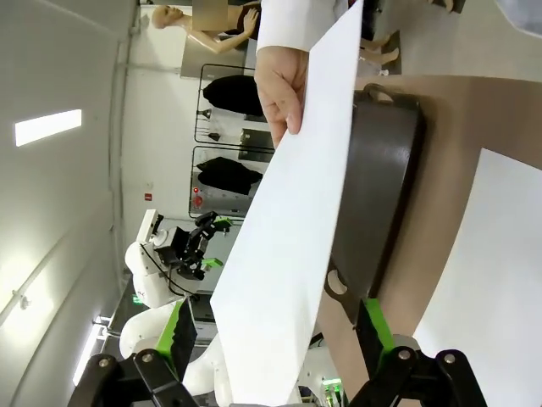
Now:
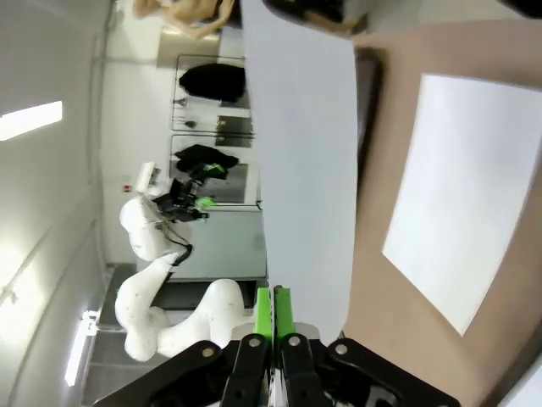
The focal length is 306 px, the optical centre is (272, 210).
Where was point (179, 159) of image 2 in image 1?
[200, 171]
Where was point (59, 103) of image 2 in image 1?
[78, 111]
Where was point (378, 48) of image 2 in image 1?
[422, 96]
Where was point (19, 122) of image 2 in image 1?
[35, 128]
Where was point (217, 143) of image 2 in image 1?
[240, 157]
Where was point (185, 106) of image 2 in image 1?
[209, 117]
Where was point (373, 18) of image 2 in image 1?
[405, 36]
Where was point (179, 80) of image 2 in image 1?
[203, 91]
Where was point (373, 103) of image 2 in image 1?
[410, 168]
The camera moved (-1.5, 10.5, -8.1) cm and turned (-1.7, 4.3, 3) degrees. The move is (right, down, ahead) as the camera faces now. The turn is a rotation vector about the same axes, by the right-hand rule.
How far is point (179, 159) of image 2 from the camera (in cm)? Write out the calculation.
In image 1: (200, 171)
Lens distortion: small
With the camera's turn undone = (200, 171) rotated by (1.7, -4.3, -3) degrees = (173, 165)
Disparity in x = 173 - 179 = -6 px, too small to triangulate
Depth by eye: about 392.7 cm
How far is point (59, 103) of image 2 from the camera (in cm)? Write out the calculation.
In image 1: (78, 111)
Lens distortion: too large to triangulate
Depth by eye: about 241.4 cm
